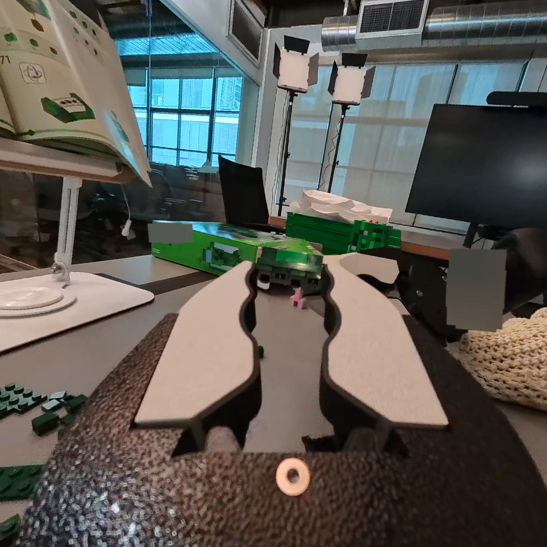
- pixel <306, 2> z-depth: 371 cm
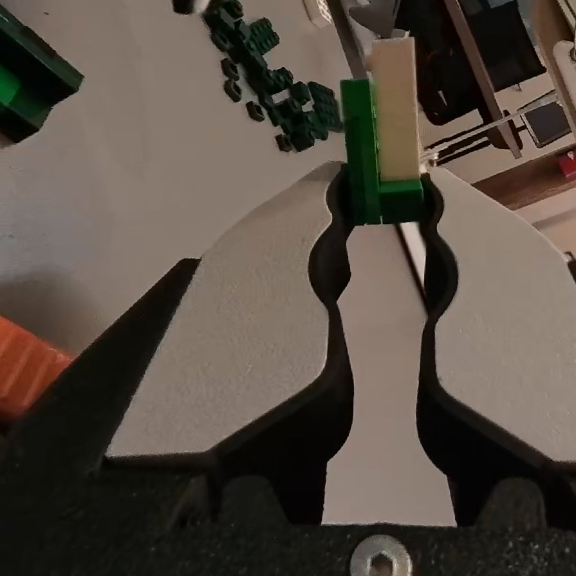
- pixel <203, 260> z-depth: 10 cm
